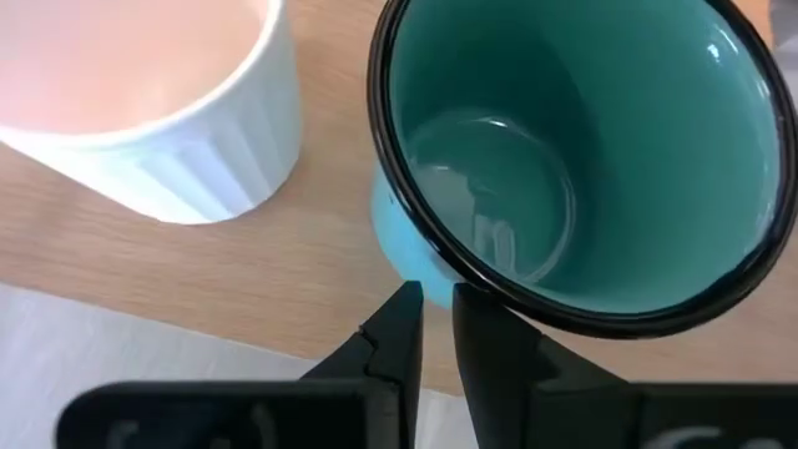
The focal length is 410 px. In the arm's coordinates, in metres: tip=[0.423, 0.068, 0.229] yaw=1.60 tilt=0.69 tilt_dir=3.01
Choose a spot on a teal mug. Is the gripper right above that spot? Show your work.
Teal mug: pixel (582, 119)
Where the gripper would land: (439, 298)
Gap right in the picture ≈ 0.062 m
Gap up in the picture ≈ 0.072 m
Picture right, in the arm's axes = (cos(yaw), sin(yaw)) = (cos(1.60), sin(1.60)) = (-0.029, 1.000)
Picture up, in the arm's axes = (-sin(yaw), cos(yaw)) = (-1.000, -0.029)
Move = gap right × picture right + gap up × picture up = 0.062 × (-0.029, 1.000) + 0.072 × (-1.000, -0.029) = (-0.074, 0.060) m
Target = tip + move = (0.423, 0.068) + (-0.074, 0.060) = (0.349, 0.128) m
Length of the move = √((-0.074)² + 0.060²) = 0.095 m
Lined up (within 0.02 m)? 0.095 ≥ 0.02, so no
